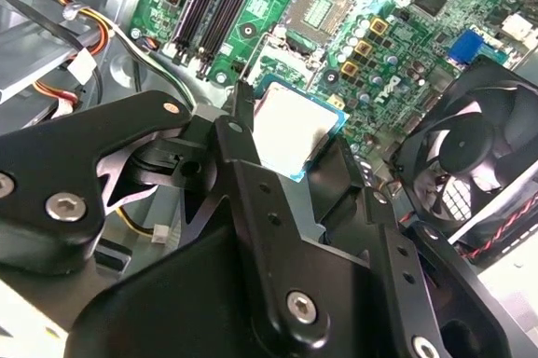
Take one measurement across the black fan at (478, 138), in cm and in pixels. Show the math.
Real size ≈ 9.3 cm
Edge pixels: (413, 203), (532, 85)
Size in the image = √((532 - 413)² + (203 - 85)²) = 168 px
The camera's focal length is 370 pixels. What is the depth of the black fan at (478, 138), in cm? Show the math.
Depth = focal length · real size / size in the image = 370 · 9.3 / 168 = 20.5 cm
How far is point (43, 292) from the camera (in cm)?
6.2
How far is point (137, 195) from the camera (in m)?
0.104
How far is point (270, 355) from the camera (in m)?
0.061
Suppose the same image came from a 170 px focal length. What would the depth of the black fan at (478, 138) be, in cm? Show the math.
Depth = focal length · real size / size in the image = 170 · 9.3 / 168 = 9.4 cm
